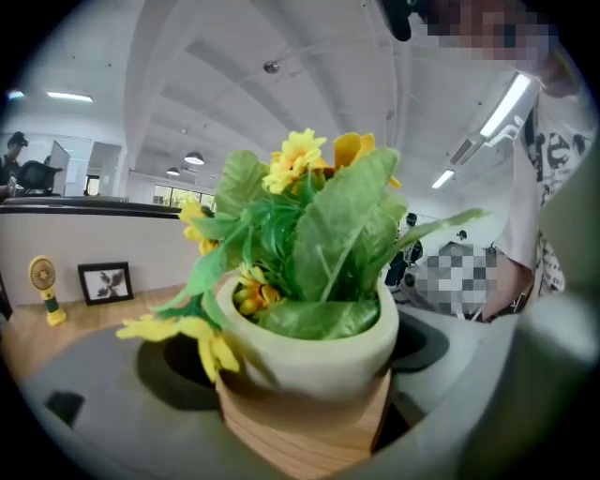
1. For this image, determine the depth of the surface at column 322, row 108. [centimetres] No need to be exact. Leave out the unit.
243
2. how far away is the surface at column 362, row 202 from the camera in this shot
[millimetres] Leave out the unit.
75
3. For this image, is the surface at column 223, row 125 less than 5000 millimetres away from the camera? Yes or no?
yes
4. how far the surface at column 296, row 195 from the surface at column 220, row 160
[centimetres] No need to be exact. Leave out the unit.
656
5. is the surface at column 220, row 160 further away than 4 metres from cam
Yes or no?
yes
